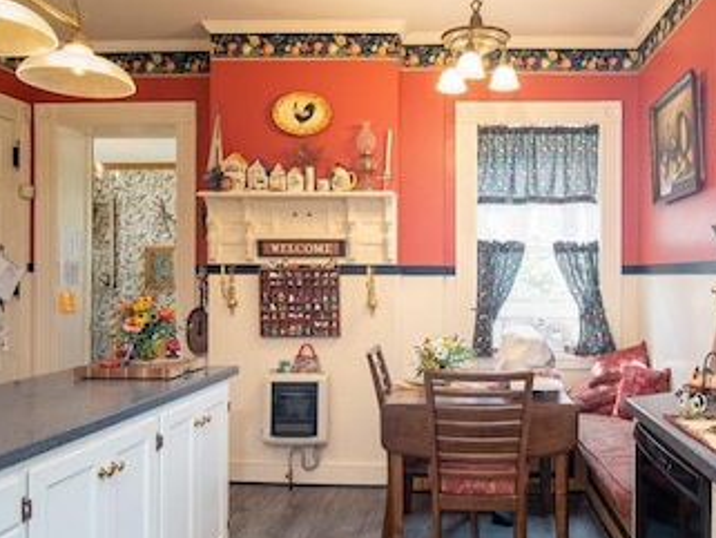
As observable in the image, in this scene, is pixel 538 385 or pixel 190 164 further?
pixel 190 164

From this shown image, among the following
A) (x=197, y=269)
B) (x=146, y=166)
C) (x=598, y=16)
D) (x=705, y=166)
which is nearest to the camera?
(x=705, y=166)

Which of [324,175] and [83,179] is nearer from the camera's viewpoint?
[324,175]

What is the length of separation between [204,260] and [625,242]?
2.95m

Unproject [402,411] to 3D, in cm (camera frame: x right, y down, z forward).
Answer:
(22, 65, 268)

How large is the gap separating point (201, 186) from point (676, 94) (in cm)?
314

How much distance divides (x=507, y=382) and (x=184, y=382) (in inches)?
52.6

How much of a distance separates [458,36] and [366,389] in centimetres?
224

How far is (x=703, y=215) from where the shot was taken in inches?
110

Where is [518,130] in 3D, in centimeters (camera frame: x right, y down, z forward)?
(116, -98, 407)

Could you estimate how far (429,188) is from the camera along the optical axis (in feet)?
13.3

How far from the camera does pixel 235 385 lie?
13.4 feet

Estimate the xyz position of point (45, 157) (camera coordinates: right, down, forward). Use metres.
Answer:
(-2.17, -0.79, 4.59)

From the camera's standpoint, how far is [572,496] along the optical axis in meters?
3.43

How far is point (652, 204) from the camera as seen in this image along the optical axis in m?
3.58

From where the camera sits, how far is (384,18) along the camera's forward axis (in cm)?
384

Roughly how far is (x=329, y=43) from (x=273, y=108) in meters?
0.56

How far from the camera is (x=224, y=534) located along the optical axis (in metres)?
2.83

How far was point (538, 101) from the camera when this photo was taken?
4.01 meters

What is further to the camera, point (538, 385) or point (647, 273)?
point (647, 273)

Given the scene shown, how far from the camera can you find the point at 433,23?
3.86 m

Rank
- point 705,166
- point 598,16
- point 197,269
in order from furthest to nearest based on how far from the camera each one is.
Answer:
1. point 197,269
2. point 598,16
3. point 705,166

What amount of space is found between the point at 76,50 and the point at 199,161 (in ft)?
7.00
